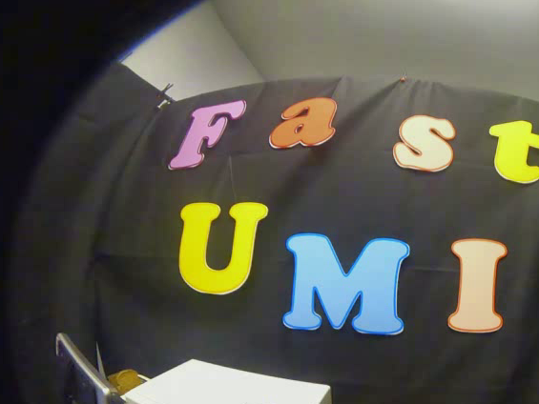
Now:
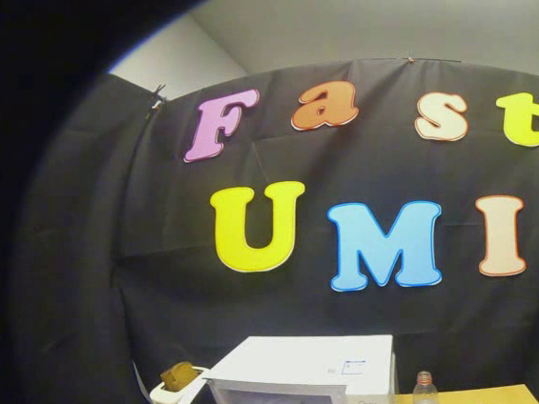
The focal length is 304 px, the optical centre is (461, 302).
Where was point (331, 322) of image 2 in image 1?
[279, 359]
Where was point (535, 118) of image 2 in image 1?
[532, 151]
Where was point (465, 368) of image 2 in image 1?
out of view
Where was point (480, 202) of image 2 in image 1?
[457, 245]
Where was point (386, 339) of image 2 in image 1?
[322, 390]
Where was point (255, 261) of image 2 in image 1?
[211, 283]
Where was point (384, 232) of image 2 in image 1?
[344, 270]
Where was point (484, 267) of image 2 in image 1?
[453, 320]
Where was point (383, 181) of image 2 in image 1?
[350, 212]
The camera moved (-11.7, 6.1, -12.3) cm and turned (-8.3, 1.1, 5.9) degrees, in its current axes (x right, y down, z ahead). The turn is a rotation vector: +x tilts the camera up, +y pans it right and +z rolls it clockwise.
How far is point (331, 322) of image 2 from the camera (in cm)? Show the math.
In image 1: (279, 359)
Lens distortion: too large to triangulate
Depth ~ 88.0 cm
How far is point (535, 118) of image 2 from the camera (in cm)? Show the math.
In image 1: (532, 151)
Lens distortion: too large to triangulate
Depth ~ 92.1 cm
